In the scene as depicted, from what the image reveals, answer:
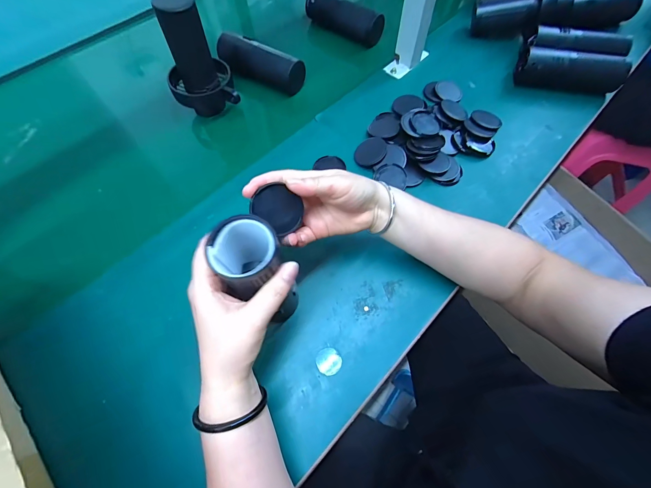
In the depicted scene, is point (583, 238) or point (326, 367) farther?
point (583, 238)

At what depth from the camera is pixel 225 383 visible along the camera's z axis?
24.3 cm

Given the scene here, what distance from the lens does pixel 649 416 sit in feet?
0.573

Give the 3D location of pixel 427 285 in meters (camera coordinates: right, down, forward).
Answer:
(0.131, 0.054, 0.385)

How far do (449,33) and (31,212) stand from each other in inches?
31.89

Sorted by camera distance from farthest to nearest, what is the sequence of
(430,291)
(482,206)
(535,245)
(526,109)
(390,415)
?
(390,415) > (526,109) > (482,206) > (430,291) > (535,245)

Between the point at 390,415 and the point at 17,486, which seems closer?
the point at 17,486

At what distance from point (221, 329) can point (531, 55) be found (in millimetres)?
640

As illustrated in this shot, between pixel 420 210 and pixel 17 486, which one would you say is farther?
pixel 420 210

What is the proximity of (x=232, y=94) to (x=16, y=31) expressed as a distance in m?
0.554

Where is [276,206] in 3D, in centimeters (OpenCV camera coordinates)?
(-4.7, -3.5, 28.8)

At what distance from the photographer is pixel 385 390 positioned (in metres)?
1.000

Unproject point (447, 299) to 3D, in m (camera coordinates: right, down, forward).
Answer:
(0.155, 0.071, 0.379)

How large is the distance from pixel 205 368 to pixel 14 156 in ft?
1.793

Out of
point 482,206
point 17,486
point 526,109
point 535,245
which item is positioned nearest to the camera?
point 17,486

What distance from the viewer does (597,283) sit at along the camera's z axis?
0.261m

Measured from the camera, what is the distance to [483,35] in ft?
1.991

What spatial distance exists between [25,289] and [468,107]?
73.6 centimetres

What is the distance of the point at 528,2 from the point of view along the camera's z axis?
552 mm

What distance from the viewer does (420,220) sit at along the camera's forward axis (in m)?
0.334

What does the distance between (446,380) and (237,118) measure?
0.602m

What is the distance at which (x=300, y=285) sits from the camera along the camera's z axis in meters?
0.386

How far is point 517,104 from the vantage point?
535 millimetres
